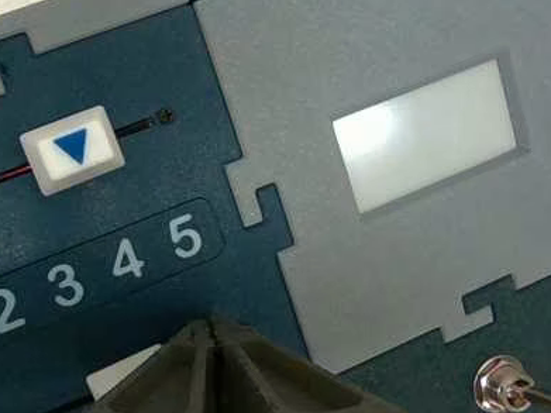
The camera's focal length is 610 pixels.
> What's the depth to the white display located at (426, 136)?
16.6 centimeters, roughly.
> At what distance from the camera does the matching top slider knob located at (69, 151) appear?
Maybe 11.7 centimeters.
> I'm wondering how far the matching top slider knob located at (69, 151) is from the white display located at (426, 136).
Close to 9.2 centimeters.
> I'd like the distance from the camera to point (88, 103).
It's roughly 13.3 centimeters from the lens.
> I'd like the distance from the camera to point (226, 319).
13.6 centimeters or so.
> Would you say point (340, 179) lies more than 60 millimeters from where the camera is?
yep
